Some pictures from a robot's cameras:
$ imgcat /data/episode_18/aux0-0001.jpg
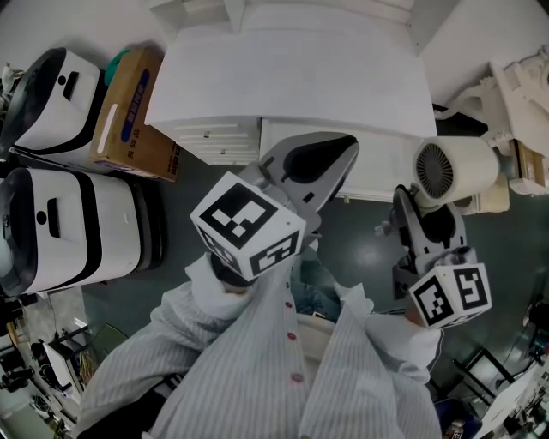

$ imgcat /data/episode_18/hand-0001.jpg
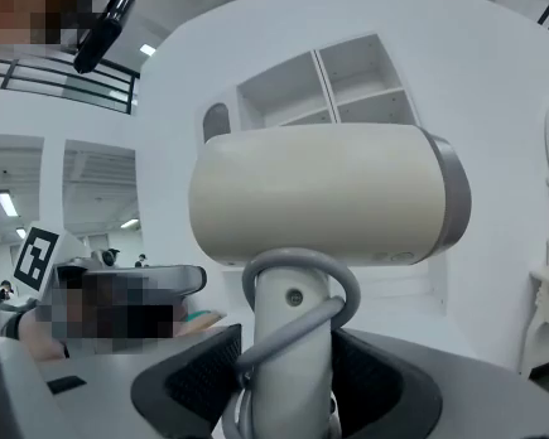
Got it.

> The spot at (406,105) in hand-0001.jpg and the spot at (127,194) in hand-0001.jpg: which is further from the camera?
The spot at (127,194) in hand-0001.jpg.
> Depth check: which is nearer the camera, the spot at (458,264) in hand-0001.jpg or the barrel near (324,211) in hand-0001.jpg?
The barrel near (324,211) in hand-0001.jpg.
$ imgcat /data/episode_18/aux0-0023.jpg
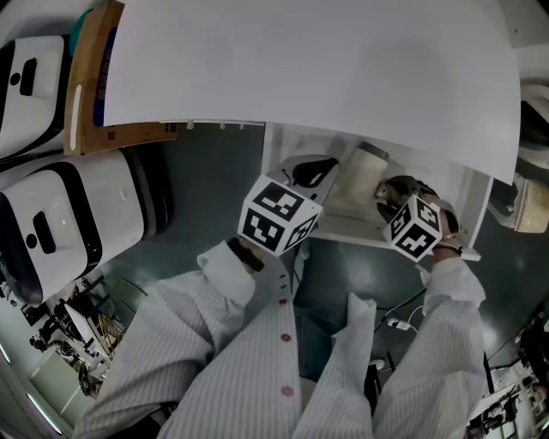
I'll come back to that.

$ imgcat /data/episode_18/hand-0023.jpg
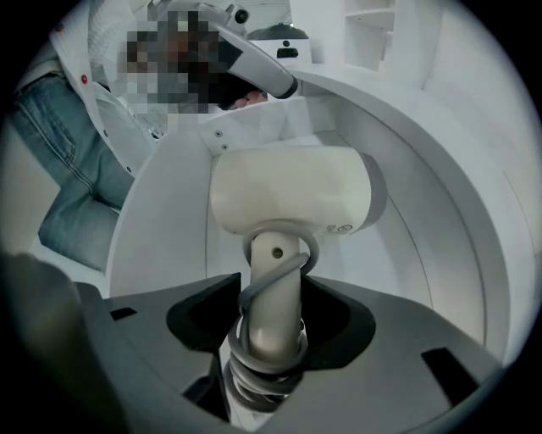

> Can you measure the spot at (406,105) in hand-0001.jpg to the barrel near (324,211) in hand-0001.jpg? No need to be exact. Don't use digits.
Seventy-nine centimetres.
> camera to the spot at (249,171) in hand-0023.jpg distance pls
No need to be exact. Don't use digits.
Eight centimetres.
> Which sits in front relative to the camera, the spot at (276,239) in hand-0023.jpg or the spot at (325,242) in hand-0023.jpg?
The spot at (276,239) in hand-0023.jpg.
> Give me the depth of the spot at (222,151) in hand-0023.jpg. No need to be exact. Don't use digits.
Twenty-four centimetres.
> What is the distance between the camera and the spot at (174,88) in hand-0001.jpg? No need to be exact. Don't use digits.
One hundred fifty centimetres.
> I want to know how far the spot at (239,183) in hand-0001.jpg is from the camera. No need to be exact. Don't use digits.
Eight centimetres.
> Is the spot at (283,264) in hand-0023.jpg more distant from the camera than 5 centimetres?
Yes.
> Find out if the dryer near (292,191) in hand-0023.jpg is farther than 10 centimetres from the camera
No.
